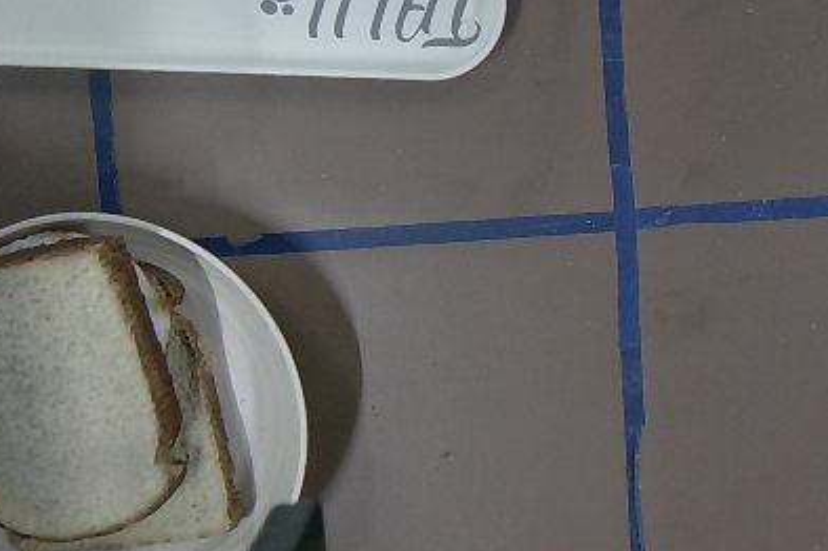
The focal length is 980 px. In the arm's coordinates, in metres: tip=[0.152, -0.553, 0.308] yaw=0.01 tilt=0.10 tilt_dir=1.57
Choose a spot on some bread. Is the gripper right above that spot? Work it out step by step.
Bread: pixel (32, 350)
Spot straight below the gripper: (572, 278)
Gap right in the picture ≈ -0.238 m
Gap up in the picture ≈ -0.022 m
Picture right, in the arm's axes = (cos(yaw), sin(yaw)) = (cos(0.01), sin(0.01)) = (1.000, 0.010)
Picture up, in the arm's axes = (-sin(yaw), cos(yaw)) = (-0.010, 1.000)
Move = gap right · picture right + gap up · picture up = -0.238 · (1.000, 0.010) + (-0.022) · (-0.010, 1.000) = (-0.238, -0.024) m
Goal = tip + move = (0.152, -0.553) + (-0.238, -0.024) = (-0.086, -0.577) m
Length of the move = √((-0.238)² + (-0.024)²) = 0.239 m
Lined up (within 0.02 m)? 0.239 ≥ 0.02, so no
